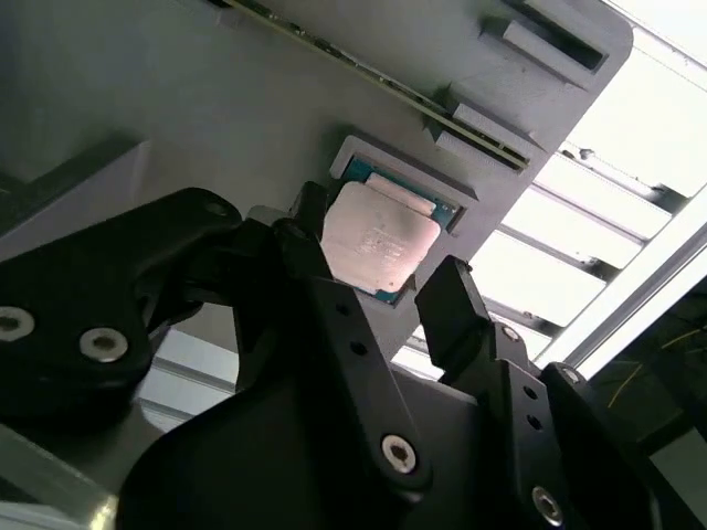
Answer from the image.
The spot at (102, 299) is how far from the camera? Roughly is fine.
~7 cm
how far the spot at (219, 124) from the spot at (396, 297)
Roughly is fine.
~10 cm
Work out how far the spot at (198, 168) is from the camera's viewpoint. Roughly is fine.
~18 cm
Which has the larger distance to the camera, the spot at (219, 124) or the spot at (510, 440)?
the spot at (219, 124)
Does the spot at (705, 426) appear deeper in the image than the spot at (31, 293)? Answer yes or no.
yes
